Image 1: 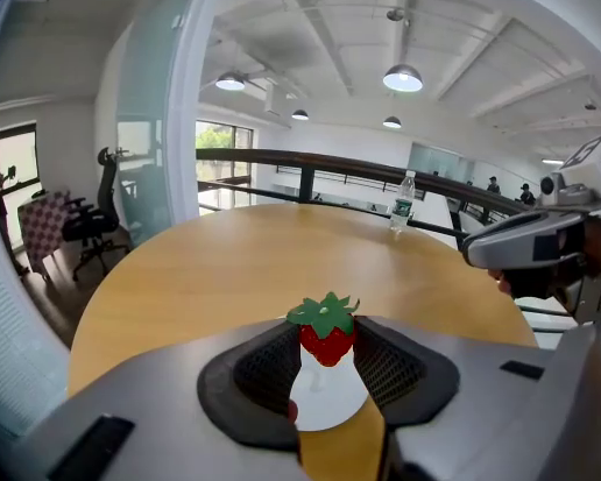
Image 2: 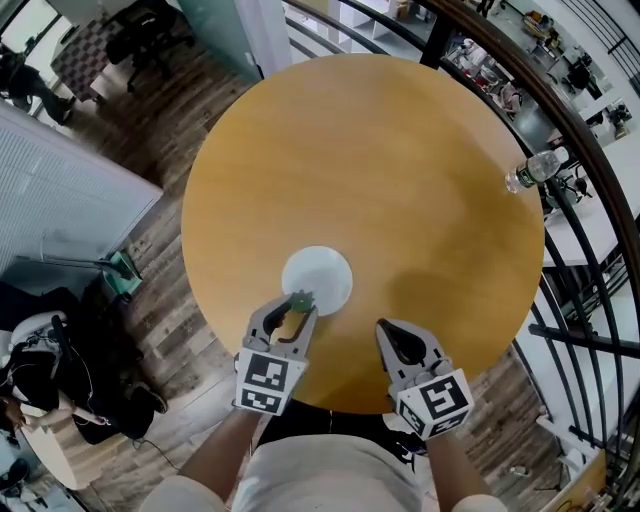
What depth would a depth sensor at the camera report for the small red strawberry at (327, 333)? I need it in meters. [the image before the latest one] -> 0.09 m
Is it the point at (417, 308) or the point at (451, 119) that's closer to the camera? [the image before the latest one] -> The point at (417, 308)
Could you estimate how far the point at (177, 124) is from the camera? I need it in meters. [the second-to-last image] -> 0.76 m
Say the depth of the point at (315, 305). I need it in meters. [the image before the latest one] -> 0.10 m
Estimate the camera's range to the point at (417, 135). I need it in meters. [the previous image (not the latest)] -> 4.39 m
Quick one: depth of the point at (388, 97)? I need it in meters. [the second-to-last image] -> 4.17 m
